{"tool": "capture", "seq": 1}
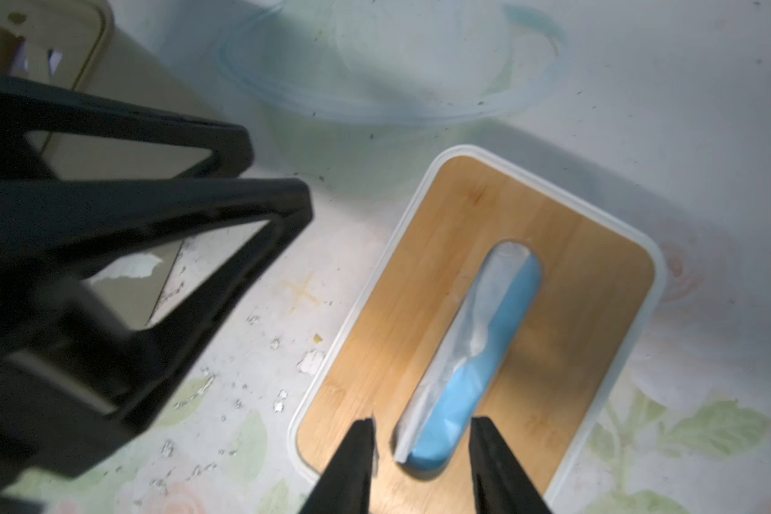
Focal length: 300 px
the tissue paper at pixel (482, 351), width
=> 29 mm
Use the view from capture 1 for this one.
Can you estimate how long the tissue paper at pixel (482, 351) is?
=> 114 mm
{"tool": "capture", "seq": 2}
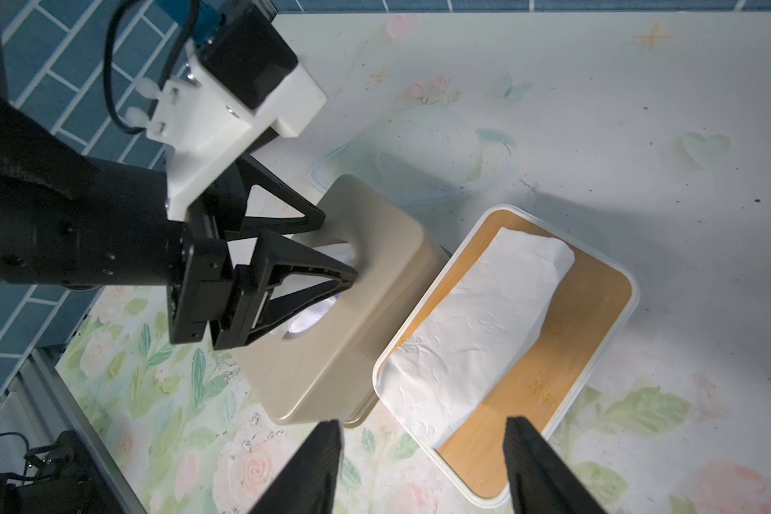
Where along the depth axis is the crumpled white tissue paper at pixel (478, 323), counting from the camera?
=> 183 mm
